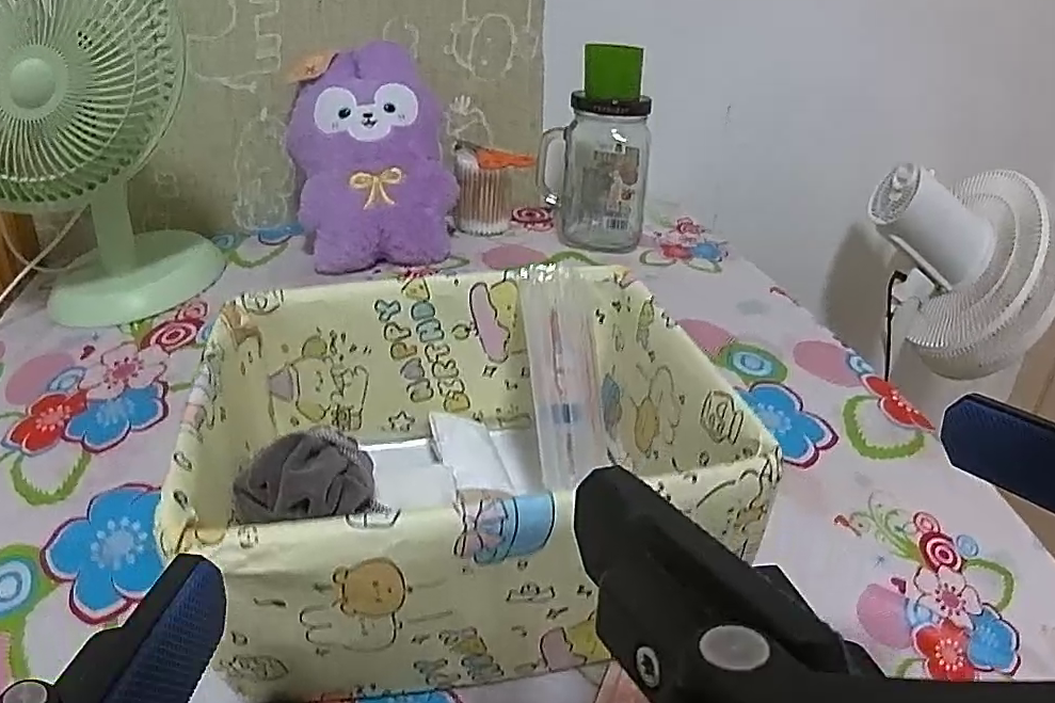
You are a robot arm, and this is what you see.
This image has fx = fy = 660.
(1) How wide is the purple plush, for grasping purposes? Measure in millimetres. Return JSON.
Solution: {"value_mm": 120}
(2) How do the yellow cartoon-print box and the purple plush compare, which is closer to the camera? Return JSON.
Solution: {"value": "yellow cartoon-print box"}
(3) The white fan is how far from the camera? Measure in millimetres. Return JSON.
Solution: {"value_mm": 598}
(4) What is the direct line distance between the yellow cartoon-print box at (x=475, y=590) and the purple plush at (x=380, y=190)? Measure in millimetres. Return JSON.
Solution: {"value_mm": 406}
